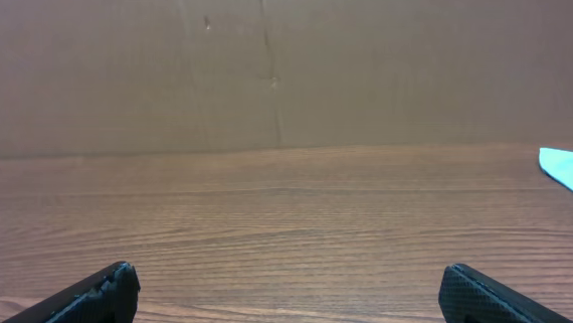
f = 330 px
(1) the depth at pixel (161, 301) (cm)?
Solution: ~32.9 cm
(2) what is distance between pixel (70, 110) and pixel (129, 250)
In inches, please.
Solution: ~16.9 in
